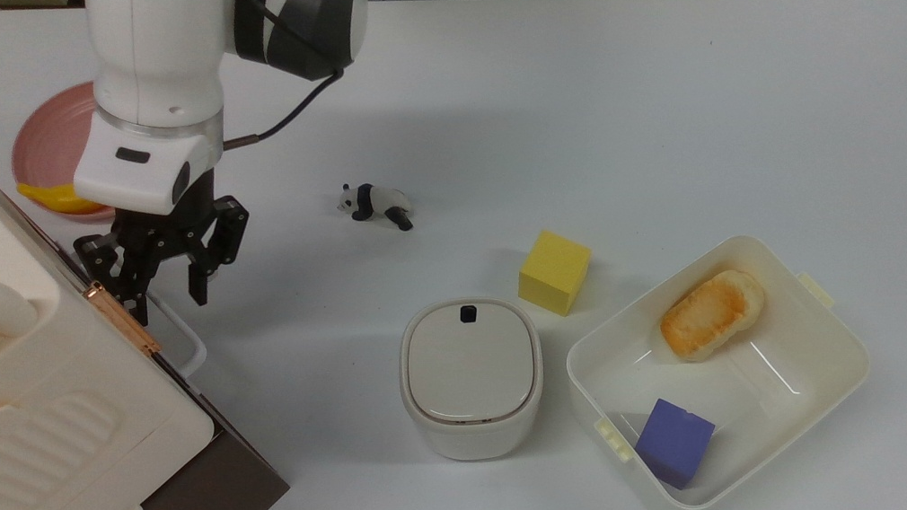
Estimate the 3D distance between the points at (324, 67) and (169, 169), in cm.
14.3
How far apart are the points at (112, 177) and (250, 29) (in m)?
0.148
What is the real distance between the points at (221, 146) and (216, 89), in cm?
5.2
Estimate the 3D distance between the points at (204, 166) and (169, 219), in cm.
5.9
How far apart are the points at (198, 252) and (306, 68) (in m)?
0.196
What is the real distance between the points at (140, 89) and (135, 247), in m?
0.159
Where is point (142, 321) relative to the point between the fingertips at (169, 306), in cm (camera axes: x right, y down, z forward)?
-1.1, 1.3, -2.7
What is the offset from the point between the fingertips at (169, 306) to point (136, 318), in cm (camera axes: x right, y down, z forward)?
-1.6, 1.0, -3.0
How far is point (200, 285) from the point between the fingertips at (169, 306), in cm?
3.7
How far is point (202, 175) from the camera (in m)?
0.625
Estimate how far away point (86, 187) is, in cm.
54.0
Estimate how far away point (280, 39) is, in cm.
59.6
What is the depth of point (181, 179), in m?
0.570
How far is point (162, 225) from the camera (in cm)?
62.6
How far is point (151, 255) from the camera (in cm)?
65.8
